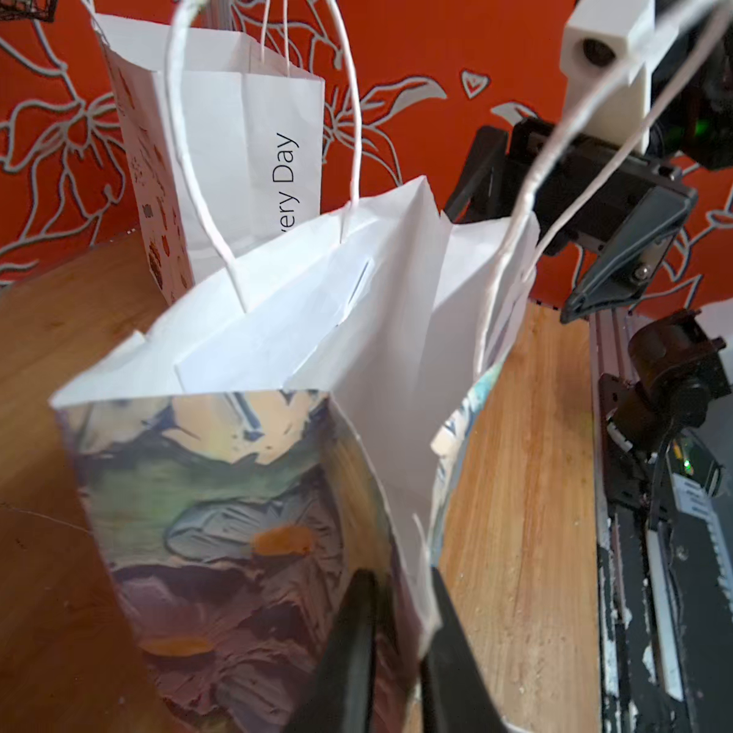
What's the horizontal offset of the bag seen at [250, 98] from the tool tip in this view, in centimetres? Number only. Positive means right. -12
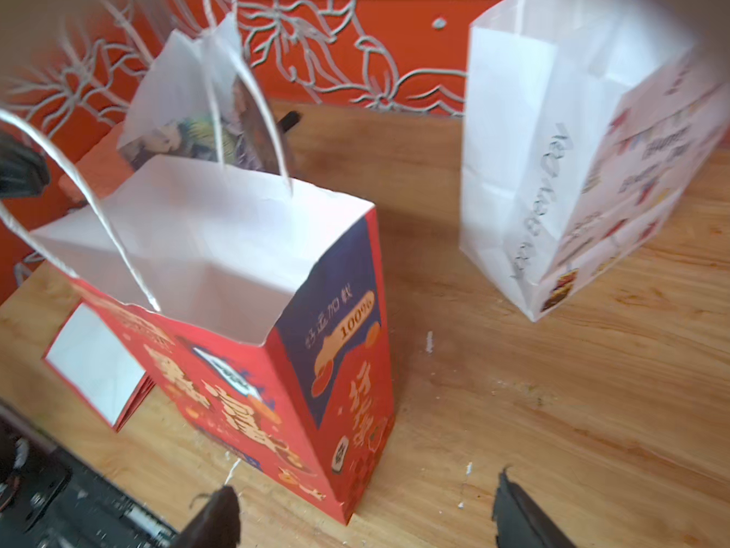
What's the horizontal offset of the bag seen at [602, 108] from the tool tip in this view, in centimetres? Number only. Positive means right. +15
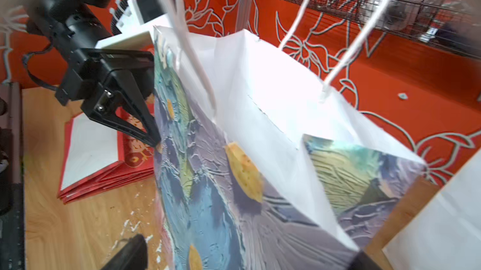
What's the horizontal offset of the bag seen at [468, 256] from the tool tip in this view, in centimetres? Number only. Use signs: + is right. +27
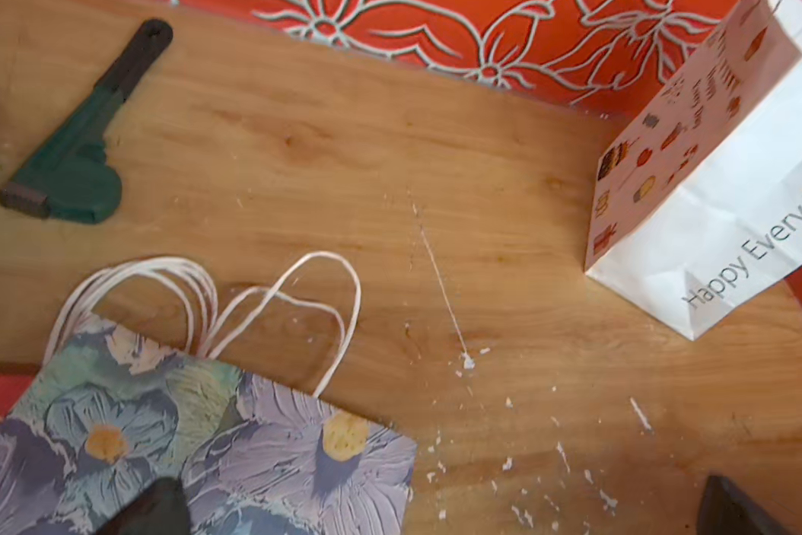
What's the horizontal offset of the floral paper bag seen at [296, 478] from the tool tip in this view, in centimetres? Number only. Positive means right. -8
